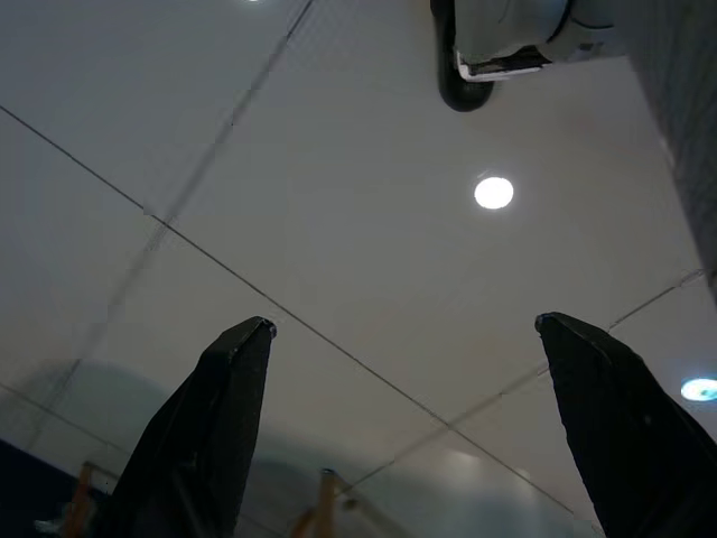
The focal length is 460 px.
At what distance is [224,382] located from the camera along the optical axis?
78 millimetres

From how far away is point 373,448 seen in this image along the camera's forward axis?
90.1 cm

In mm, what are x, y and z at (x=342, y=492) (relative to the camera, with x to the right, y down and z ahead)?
(-46, 500, 989)

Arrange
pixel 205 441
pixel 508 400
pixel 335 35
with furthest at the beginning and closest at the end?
pixel 508 400 > pixel 335 35 > pixel 205 441

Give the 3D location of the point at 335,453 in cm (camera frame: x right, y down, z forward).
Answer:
(-5.6, 38.3, 91.8)

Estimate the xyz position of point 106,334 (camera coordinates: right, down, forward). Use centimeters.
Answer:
(-47.3, 13.0, 83.3)

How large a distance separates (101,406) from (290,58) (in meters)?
0.790

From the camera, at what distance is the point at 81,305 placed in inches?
32.06

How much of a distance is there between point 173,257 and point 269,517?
733mm

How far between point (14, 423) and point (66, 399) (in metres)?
0.184

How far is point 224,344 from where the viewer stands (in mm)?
90

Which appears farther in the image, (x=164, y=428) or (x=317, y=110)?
(x=317, y=110)

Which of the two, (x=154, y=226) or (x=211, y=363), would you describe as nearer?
(x=211, y=363)

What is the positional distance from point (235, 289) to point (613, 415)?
0.710 meters

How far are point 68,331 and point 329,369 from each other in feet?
1.637

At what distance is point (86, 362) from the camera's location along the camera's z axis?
872mm

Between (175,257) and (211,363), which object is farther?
(175,257)

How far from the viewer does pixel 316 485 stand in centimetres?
98.6

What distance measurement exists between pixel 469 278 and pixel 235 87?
1.396 feet

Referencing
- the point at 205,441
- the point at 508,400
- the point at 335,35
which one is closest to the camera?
the point at 205,441

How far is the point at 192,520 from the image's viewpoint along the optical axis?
68 mm

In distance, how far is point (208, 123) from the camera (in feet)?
2.015

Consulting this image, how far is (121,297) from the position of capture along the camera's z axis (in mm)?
790
